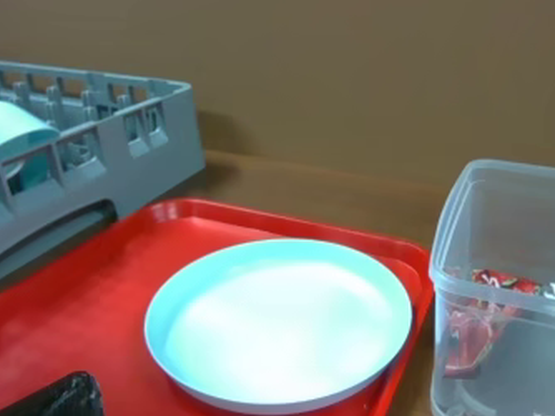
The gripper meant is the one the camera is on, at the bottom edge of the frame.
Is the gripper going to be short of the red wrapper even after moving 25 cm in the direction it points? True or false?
False.
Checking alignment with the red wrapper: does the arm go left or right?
Right, as far as I can tell.
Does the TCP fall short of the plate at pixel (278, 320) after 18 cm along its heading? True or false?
True.
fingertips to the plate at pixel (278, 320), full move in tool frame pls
In the end effector's own frame, reaching the plate at pixel (278, 320) takes a move of 6.2 cm left, 17.2 cm down and 25.2 cm forward.
